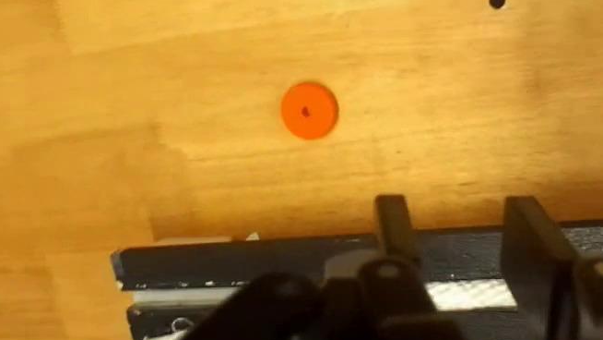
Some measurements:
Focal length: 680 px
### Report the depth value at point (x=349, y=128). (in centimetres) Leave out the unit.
44.7

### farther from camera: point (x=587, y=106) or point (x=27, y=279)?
point (x=27, y=279)

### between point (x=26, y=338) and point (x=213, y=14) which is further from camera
point (x=26, y=338)

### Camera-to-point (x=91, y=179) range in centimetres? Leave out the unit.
53.5

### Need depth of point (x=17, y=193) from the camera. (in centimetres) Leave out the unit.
56.8

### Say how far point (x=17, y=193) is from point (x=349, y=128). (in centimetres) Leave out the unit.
29.5

